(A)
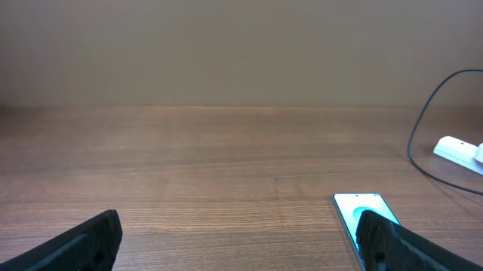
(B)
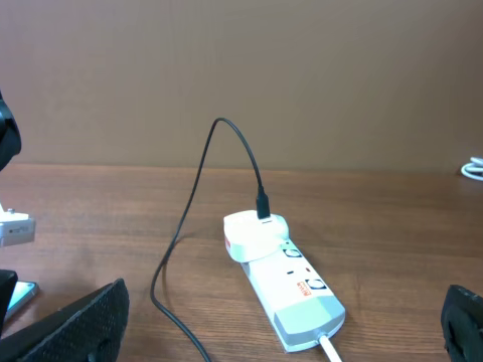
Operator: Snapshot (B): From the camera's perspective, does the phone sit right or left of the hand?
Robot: Left
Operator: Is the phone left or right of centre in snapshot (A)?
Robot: Right
